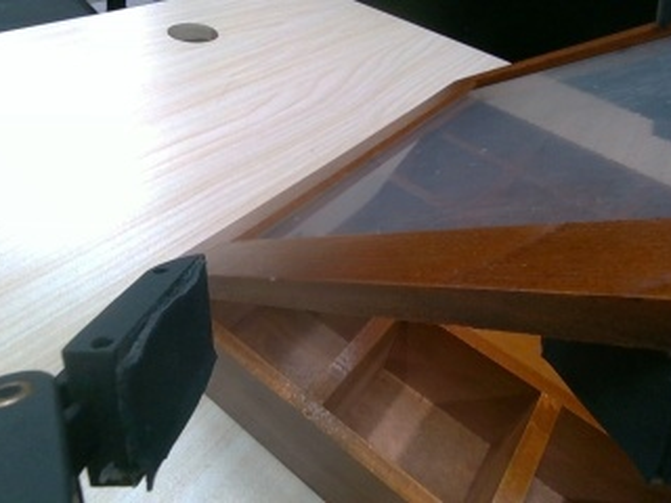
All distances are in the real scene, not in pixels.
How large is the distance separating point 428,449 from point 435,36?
0.508 m

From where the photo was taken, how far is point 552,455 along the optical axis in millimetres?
179

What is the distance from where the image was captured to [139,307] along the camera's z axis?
2.94 inches

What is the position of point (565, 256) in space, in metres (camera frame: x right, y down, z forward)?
(0.037, 0.001, 0.073)

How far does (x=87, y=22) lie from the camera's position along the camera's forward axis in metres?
0.438

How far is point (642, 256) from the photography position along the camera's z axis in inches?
2.62

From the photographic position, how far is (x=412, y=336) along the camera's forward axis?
19.0 centimetres

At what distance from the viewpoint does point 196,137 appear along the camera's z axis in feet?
1.077

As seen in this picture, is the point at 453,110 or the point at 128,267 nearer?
the point at 128,267

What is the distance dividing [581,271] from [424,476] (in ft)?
0.473

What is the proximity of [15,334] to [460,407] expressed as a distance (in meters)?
0.200

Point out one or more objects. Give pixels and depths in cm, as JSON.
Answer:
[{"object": "lid", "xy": [518, 260], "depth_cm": 7.7}]

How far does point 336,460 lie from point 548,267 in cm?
10.3

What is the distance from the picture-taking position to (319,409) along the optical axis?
144 mm

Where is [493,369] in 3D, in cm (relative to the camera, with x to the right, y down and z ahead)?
(5.9, 4.4, 17.0)

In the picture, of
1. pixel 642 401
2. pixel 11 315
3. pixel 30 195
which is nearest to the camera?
pixel 642 401

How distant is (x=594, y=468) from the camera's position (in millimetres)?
174

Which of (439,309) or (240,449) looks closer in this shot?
(439,309)
